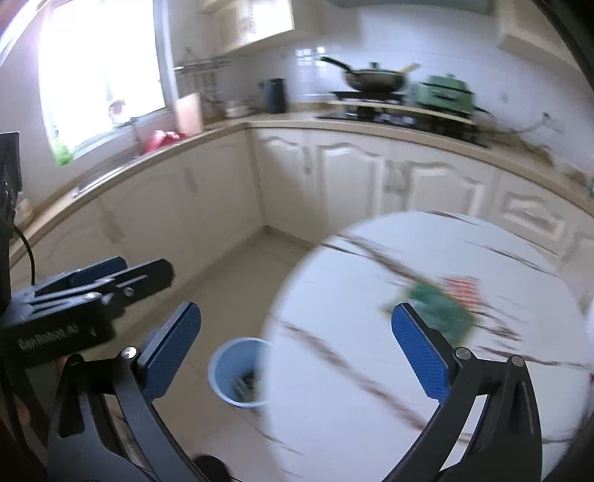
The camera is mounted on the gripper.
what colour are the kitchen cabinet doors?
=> The cabinet doors are white.
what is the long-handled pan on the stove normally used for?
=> It's used for cooking food, like frying or stir-frying.
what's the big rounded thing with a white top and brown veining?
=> a marble-look table
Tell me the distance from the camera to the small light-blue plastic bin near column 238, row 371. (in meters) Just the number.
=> 0.748
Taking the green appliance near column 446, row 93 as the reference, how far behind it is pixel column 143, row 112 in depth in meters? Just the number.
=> 0.591
